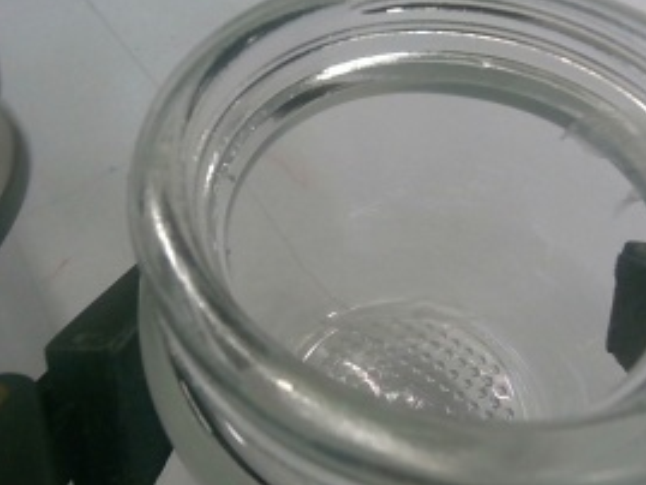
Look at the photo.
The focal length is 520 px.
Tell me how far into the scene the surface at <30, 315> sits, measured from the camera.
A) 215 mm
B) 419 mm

A) 215 mm

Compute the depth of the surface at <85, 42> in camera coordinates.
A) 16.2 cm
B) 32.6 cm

B) 32.6 cm

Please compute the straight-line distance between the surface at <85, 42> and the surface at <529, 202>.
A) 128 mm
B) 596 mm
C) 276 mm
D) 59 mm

C) 276 mm

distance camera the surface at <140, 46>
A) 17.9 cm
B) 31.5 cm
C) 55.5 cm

B) 31.5 cm

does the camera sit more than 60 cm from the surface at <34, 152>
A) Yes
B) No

B) No

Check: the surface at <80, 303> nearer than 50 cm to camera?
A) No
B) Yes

B) Yes

